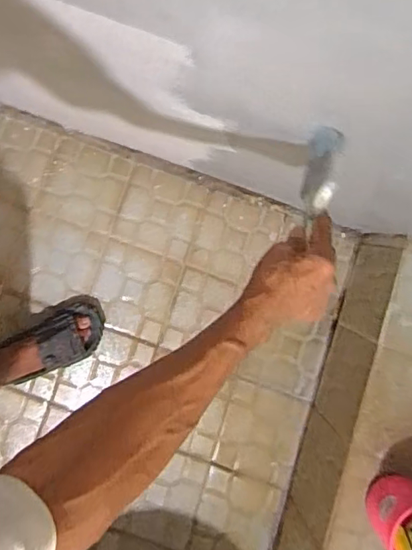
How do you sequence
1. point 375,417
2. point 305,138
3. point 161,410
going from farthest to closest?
point 375,417, point 305,138, point 161,410

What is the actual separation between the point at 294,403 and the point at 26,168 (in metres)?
0.853

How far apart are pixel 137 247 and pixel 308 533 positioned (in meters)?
0.683

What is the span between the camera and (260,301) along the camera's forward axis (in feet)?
1.571

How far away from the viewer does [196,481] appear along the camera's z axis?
4.183 feet

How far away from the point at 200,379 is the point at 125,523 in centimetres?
93.5

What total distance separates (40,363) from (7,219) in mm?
338

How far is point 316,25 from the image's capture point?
0.328 metres

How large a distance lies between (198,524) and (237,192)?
0.738 metres

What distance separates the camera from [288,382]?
4.215ft

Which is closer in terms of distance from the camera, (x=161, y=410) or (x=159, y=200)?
(x=161, y=410)

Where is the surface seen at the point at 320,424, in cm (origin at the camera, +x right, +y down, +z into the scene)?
(24.3, 30.1, 128.4)

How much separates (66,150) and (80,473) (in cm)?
93.1

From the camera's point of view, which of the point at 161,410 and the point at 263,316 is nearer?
the point at 161,410

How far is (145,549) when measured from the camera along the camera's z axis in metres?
1.245

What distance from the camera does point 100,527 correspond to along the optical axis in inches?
14.22

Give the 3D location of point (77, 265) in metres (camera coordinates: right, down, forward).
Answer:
(-0.319, -0.038, 1.178)

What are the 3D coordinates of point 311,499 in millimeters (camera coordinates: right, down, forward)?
(208, 440, 1257)

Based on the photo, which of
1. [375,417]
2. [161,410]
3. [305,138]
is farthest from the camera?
[375,417]

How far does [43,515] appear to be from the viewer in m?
0.327

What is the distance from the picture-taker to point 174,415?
417 mm

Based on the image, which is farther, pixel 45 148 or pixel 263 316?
pixel 45 148

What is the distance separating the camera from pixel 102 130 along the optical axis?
1.121 m
